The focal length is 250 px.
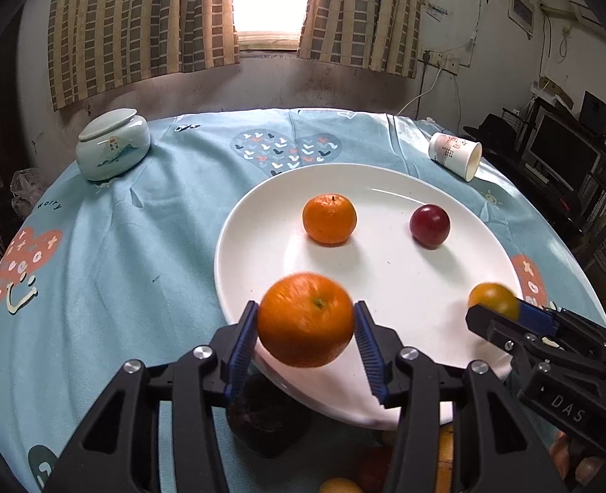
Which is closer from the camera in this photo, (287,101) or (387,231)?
(387,231)

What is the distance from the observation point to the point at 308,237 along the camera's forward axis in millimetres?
213

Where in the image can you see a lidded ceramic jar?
(113,144)

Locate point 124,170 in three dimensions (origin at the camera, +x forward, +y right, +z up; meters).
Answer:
(0.287, -0.269, 0.113)

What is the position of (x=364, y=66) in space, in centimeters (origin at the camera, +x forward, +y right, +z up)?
(65.2, 20.9, 60.7)

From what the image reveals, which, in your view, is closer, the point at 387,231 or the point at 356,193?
the point at 387,231

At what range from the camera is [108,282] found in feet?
0.538

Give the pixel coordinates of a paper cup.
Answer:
(455, 155)

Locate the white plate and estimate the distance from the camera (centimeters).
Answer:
(348, 388), 12.4 centimeters

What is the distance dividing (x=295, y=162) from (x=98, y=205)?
0.908ft

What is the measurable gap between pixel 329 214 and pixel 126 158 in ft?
1.026

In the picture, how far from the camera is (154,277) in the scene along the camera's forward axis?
0.576ft

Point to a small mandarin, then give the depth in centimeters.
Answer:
(330, 219), 19.1 centimeters

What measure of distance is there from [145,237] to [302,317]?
0.628 feet

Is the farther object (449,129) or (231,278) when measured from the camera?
(449,129)

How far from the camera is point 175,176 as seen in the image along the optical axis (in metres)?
0.273

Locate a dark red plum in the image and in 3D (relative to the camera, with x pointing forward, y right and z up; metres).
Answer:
(429,226), at (0.202, 0.115, 0.018)

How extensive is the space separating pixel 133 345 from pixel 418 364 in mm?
175

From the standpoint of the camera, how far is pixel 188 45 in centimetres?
54.9

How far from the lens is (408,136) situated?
1.438 ft

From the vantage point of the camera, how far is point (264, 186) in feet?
0.711

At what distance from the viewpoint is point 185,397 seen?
5.4cm

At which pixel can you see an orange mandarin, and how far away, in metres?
[305,319], 0.093 metres
